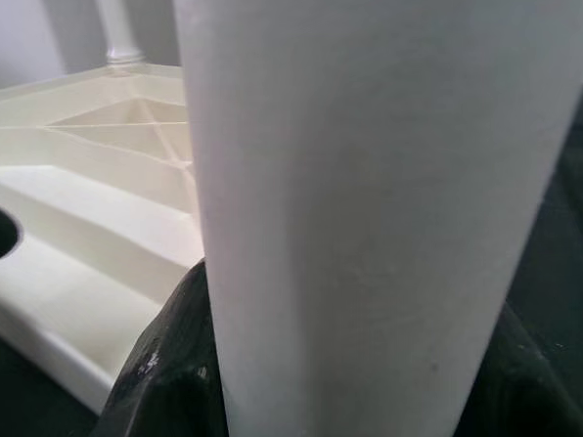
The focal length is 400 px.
depth at the surface at x=489, y=375 ... 6 cm.
depth to the surface at x=370, y=394 ... 5 cm.
range the surface at x=489, y=375 to the surface at x=165, y=322 ... 5 cm.
the surface at x=235, y=318 depth value ... 6 cm.
